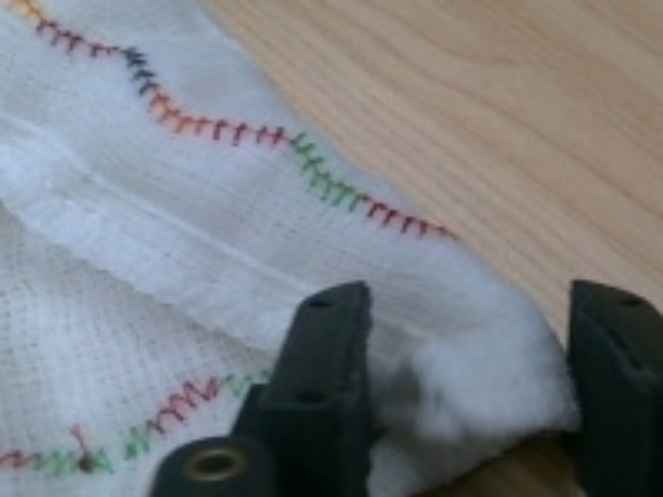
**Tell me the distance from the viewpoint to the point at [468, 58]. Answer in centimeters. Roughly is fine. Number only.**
15

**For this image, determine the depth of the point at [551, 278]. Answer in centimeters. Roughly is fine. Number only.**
12

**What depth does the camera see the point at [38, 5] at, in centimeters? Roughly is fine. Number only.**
13

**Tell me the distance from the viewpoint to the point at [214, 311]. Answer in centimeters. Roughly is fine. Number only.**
10

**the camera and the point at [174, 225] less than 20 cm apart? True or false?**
true

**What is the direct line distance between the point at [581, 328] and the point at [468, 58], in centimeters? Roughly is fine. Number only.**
8

